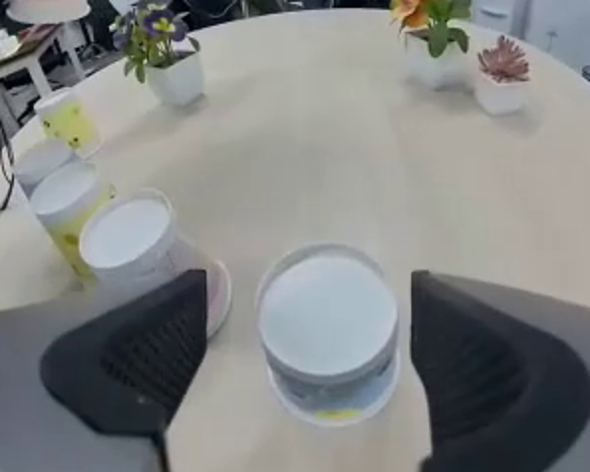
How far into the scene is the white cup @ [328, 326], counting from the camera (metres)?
0.090 m
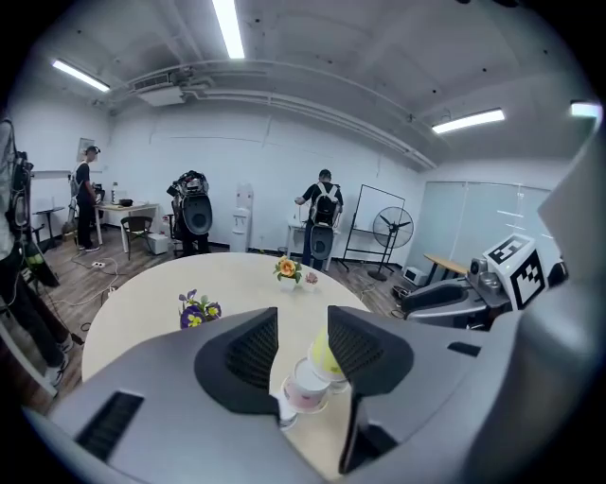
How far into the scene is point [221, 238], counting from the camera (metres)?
2.565 m
